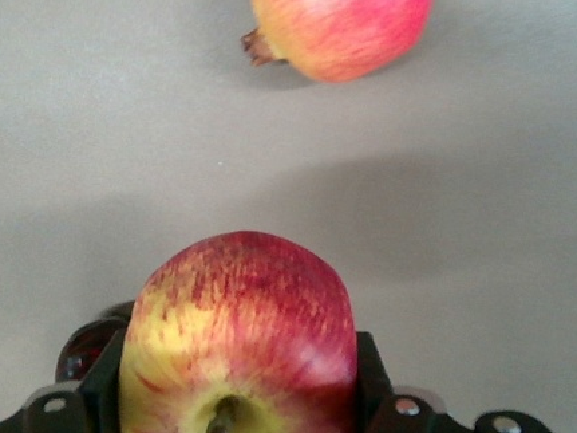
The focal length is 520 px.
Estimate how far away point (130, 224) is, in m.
0.292
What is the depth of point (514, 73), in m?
0.271
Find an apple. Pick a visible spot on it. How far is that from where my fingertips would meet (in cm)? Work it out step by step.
Where the fingertips would meet: at (243, 371), depth ~ 16.4 cm
Apple: at (240, 359), depth ~ 12.0 cm
Ahead = object depth - fingertip depth = 12.0 - 16.4 = -4.4 cm
Right of the fingertips ~ 0.2 cm
Down from the fingertips ~ -1.9 cm
Distance = sqrt(ahead**2 + right**2 + down**2) = sqrt((-4.4)**2 + 0.2**2 + (-1.9)**2) = 4.8 cm
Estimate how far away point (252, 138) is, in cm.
28.1
